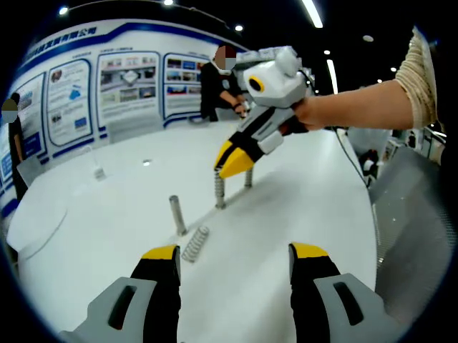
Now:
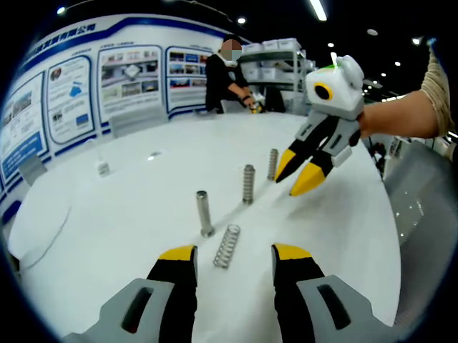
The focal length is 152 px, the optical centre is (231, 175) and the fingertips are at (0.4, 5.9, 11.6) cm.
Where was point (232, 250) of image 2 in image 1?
[199, 247]
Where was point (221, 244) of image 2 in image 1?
[190, 241]
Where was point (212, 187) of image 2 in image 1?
[190, 192]
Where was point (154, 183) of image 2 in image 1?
[143, 188]
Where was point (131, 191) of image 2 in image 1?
[122, 194]
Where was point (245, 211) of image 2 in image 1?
[217, 214]
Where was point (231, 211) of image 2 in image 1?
[205, 215]
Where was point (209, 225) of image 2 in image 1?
[182, 226]
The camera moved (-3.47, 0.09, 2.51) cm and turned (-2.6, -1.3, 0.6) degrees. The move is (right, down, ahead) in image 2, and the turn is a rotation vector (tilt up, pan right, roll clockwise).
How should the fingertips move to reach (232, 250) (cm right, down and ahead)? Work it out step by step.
In image 1: (199, 247)
Lens distortion: too large to triangulate
Depth by eye ≈ 14.7 cm
Right of the camera ≈ 0.1 cm
Down from the camera ≈ 8.0 cm
From the fingertips = (right, down, depth) − fingertips = (0.1, 8.0, 14.7) − (0.4, 5.9, 11.6) = (-0.3, 2.1, 3.1) cm
Would closing now pinch that exact spot? no
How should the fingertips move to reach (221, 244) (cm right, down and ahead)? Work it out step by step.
In image 1: (190, 241)
Lens distortion: too large to triangulate
Depth by eye ≈ 14.9 cm
Right of the camera ≈ -1.1 cm
Down from the camera ≈ 7.3 cm
From the fingertips = (right, down, depth) − fingertips = (-1.1, 7.3, 14.9) − (0.4, 5.9, 11.6) = (-1.5, 1.4, 3.3) cm
Would closing now pinch that exact spot? no
